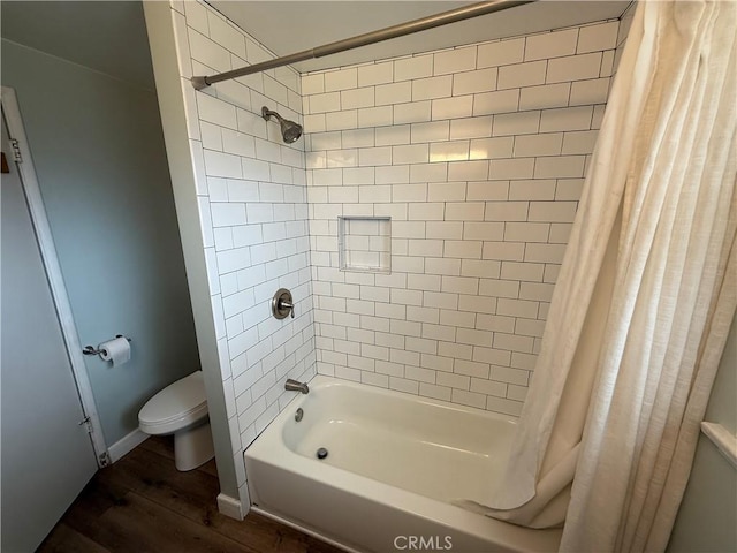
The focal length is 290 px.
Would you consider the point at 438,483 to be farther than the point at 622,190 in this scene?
Yes

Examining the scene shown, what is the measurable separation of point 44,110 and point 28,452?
5.12 feet

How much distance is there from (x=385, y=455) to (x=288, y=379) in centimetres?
74

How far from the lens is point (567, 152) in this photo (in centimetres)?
129

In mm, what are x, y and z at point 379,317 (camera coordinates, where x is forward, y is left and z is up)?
(1782, -67, -251)

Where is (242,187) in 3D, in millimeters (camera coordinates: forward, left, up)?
(1268, 552, 390)

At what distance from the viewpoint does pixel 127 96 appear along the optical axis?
1688 mm

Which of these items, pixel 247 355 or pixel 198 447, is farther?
pixel 198 447

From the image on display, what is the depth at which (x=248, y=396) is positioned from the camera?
1.41m

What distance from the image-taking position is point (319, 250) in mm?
1816

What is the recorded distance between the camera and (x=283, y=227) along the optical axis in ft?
5.13

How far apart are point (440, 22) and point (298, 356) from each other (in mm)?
1693

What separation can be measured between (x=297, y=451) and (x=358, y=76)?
2122 mm

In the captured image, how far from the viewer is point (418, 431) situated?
6.01ft

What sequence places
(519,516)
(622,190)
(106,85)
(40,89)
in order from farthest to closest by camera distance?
1. (106,85)
2. (40,89)
3. (519,516)
4. (622,190)

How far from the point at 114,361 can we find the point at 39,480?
1.84 ft

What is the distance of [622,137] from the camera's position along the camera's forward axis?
0.75m

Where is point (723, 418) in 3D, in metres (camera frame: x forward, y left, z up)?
(0.71, -0.87, -0.35)

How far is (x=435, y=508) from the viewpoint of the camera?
1131mm

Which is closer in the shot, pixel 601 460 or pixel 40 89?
pixel 601 460

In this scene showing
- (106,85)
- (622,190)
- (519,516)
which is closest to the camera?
(622,190)

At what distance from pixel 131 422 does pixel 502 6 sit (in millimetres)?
2695

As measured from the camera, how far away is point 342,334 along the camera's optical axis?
6.25 ft
